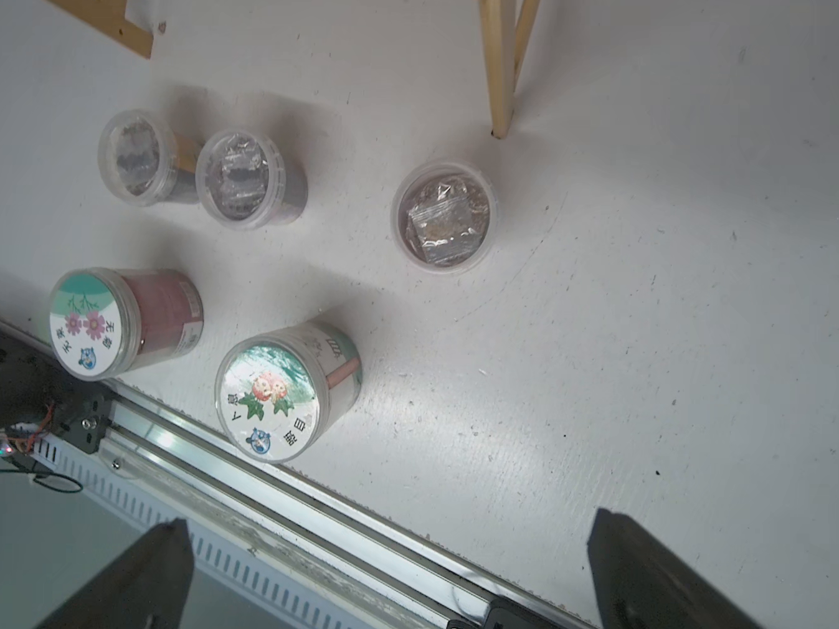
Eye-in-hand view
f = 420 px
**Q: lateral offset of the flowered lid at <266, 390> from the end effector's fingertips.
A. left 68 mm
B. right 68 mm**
A

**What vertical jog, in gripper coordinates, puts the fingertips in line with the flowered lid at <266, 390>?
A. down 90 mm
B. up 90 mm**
A

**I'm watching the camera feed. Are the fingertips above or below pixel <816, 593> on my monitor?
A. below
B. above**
B

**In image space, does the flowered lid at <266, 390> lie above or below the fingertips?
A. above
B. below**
A

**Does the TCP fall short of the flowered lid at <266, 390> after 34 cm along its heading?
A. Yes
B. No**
B

